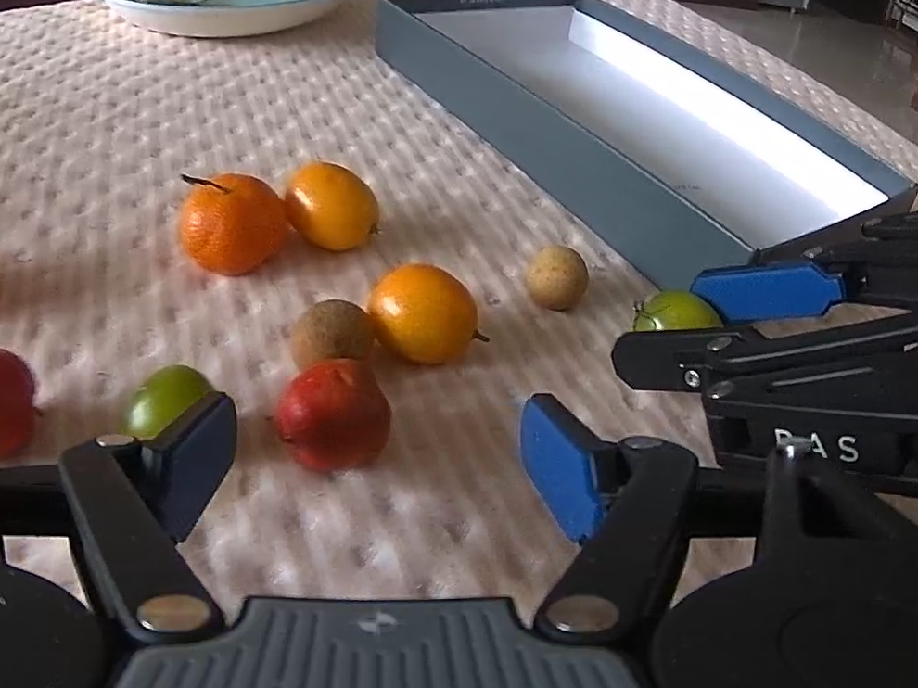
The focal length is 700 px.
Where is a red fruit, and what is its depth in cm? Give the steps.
Location: (333, 415)
Edge pixels: (285, 444), (381, 391)
Size in pixels = √((381 - 285)² + (444 - 391)²) = 110 px
True size ≈ 2.9 cm
Depth = focal length · true size / size in pixels = 700 · 2.9 / 110 = 18.5 cm
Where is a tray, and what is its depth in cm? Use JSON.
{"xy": [662, 147], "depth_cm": 36.8}
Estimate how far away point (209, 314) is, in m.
0.235
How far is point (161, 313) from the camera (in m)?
0.233
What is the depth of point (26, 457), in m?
0.175
